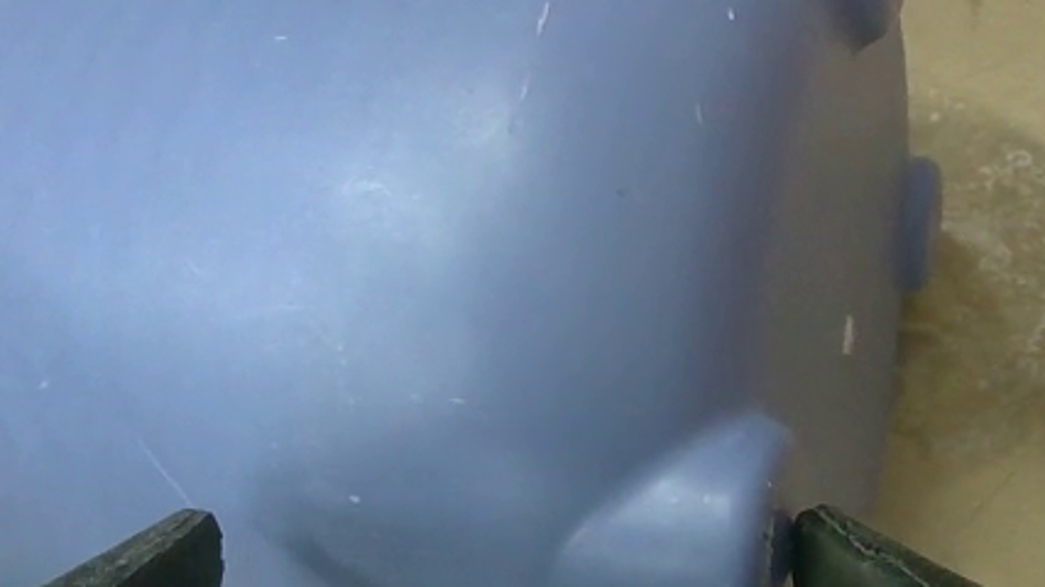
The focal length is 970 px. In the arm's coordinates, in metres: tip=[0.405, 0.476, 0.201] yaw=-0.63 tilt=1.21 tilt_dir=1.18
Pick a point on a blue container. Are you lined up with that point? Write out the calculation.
Blue container: pixel (436, 214)
Going straight down, the gripper lands at: (503, 526)
Error right in the image ≈ 0.006 m, after correcting for the viewing angle (in raw pixels, the point is left of the landing spot)
Error up in the image ≈ 0.039 m
Image right, in the arm's axes = (cos(yaw), sin(yaw)) = (cos(-0.63), sin(-0.63)) = (0.808, -0.589)
Image up, in the arm's axes = (-sin(yaw), cos(yaw)) = (0.589, 0.808)
Move = error right * image right + error up * image up = 0.006 * (0.808, -0.589) + 0.039 * (0.589, 0.808) = (0.028, 0.028) m
Target = tip + move = (0.405, 0.476) + (0.028, 0.028) = (0.433, 0.504) m
Distance to move = sqrt(0.028^2 + 0.028^2) = 0.040 m
Lined up (within 0.02 m)? 0.040 >= 0.02, so no
